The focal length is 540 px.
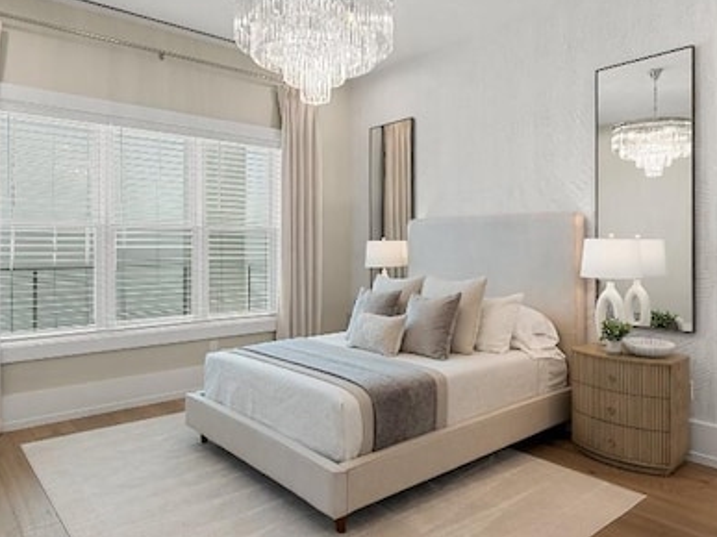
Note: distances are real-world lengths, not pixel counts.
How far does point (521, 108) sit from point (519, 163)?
0.44m

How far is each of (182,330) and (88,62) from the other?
7.40ft

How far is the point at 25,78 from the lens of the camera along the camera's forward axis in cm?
394

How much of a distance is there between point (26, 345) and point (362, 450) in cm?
282

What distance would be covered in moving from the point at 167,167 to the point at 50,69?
1.08 m

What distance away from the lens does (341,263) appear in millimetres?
5817

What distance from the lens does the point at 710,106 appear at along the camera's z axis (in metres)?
3.12

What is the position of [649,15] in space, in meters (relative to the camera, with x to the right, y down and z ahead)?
(1.90, -1.65, 3.37)

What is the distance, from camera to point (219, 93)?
4825 mm

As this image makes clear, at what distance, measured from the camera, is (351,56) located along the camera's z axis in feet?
8.96

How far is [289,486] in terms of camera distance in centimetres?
268

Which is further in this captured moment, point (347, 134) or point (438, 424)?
point (347, 134)

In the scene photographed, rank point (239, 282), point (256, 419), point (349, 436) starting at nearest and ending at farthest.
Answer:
point (349, 436), point (256, 419), point (239, 282)

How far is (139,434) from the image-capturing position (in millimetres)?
3800

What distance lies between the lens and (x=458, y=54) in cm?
463

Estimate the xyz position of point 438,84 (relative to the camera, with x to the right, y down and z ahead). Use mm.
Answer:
(734, -1686, 4820)

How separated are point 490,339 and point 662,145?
65.5 inches

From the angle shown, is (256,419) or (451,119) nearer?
(256,419)

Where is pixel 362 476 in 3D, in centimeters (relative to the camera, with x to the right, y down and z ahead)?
(2, 95, 251)

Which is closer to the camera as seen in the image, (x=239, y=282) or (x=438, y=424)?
(x=438, y=424)

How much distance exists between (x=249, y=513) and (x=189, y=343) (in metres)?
2.36

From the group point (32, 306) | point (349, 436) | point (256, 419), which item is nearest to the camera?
point (349, 436)

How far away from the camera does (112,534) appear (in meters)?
2.52
